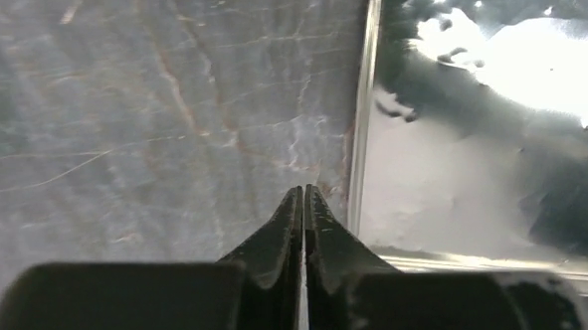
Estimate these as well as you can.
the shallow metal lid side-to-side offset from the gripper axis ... right 9 cm
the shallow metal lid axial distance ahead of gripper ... 5 cm
